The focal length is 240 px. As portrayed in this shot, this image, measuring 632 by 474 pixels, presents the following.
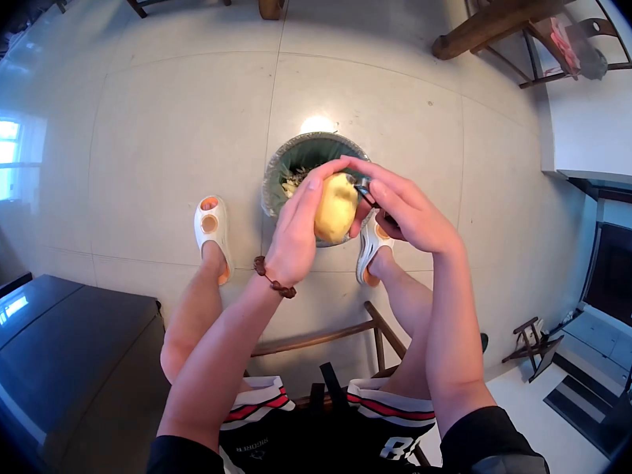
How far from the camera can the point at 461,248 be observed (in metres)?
0.26

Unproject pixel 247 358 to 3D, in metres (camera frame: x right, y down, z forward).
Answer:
(-0.084, 0.147, 0.260)

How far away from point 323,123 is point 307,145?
10.97 inches

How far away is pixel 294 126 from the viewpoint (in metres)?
0.75

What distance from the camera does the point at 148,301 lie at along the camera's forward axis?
75.6 cm

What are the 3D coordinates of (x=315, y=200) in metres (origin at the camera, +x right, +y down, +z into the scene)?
(0.000, -0.036, 0.240)

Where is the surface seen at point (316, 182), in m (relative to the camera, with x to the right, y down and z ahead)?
(0.001, -0.055, 0.242)

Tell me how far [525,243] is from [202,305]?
5.309 feet

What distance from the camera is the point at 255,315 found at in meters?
0.25

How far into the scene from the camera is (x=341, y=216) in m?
0.27

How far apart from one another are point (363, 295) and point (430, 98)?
85.1 centimetres

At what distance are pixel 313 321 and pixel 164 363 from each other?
0.68m

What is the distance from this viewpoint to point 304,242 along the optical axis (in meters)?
0.24

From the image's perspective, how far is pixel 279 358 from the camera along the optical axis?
935 millimetres

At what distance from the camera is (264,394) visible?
365mm

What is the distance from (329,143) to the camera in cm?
54.4
